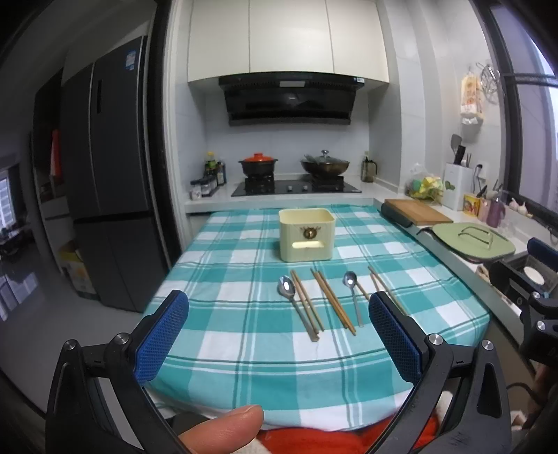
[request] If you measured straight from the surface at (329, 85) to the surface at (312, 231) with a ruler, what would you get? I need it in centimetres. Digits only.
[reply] 107.8
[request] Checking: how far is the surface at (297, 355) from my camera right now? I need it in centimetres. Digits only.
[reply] 33.2
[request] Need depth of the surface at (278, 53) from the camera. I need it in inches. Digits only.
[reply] 36.6
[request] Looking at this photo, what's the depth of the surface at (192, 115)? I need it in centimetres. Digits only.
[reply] 113.0
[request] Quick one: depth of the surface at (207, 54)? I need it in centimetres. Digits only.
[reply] 90.7
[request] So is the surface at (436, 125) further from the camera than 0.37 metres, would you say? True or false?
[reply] True
